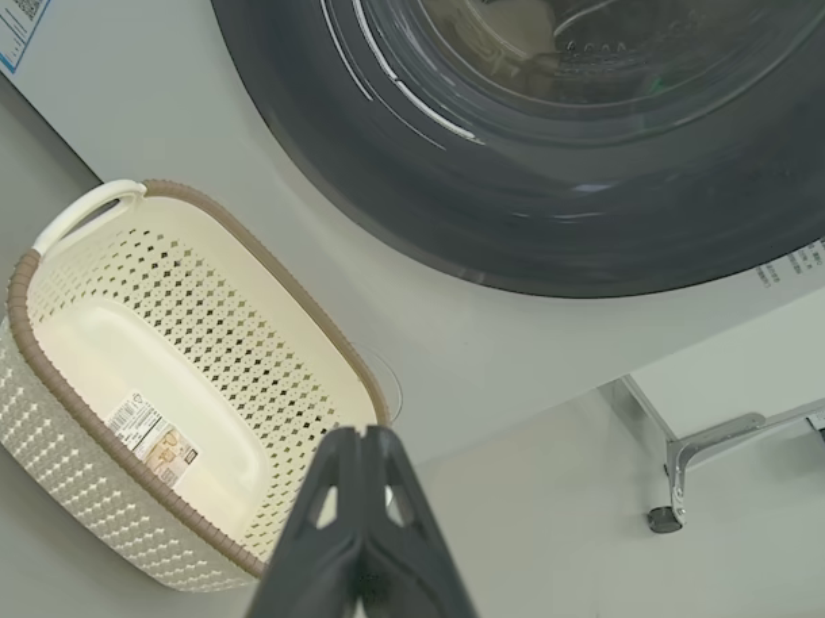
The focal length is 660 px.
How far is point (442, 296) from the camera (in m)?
0.530
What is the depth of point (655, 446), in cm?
135.0
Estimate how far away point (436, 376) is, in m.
0.579
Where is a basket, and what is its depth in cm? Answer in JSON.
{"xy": [176, 376], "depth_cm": 58.4}
